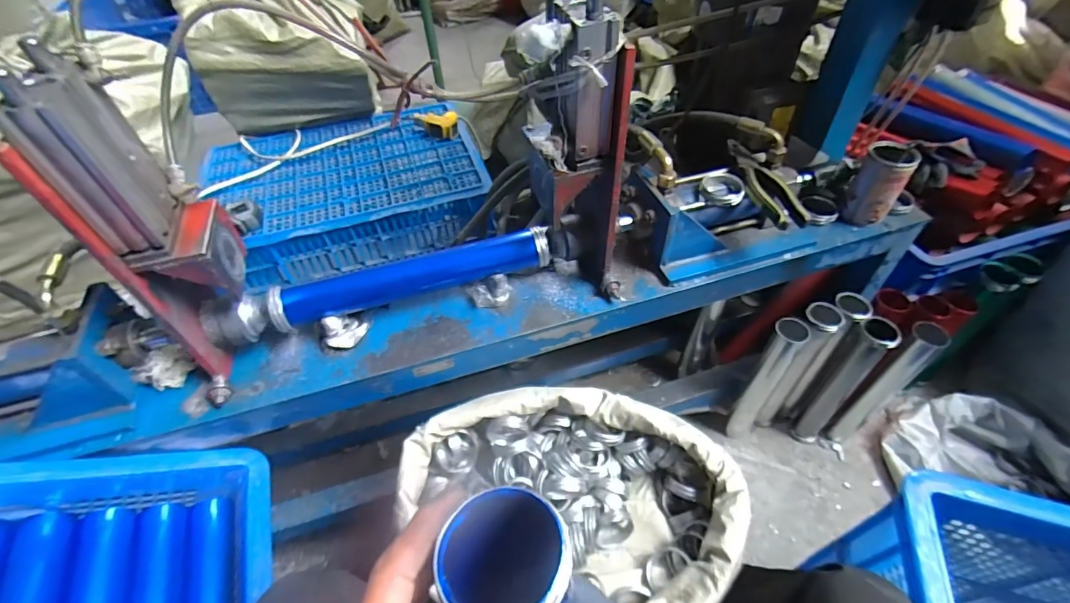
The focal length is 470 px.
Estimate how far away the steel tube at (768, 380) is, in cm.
92.3
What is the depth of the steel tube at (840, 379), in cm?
91.9
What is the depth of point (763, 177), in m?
0.658
